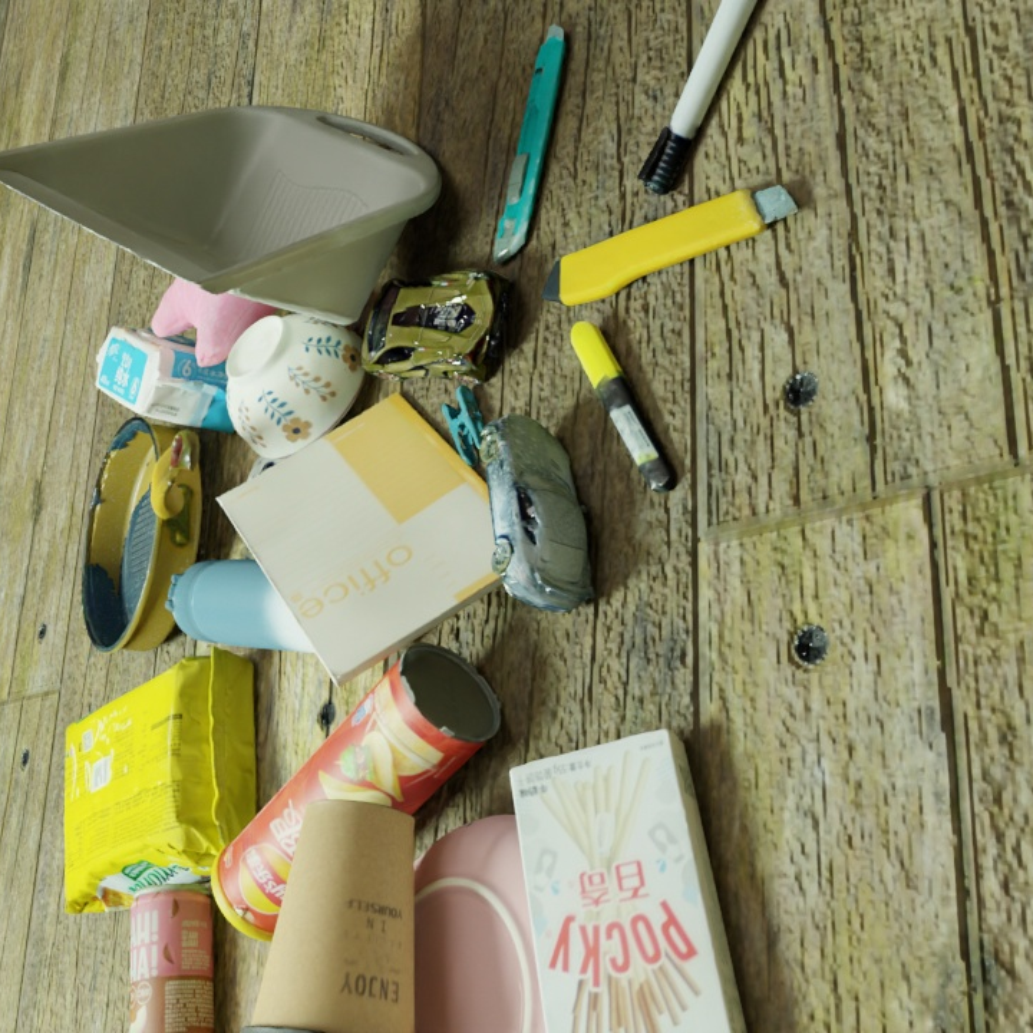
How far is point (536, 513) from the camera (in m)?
0.705
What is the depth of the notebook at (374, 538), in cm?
81.5
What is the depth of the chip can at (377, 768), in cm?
78.8
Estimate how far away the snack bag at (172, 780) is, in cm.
99.6
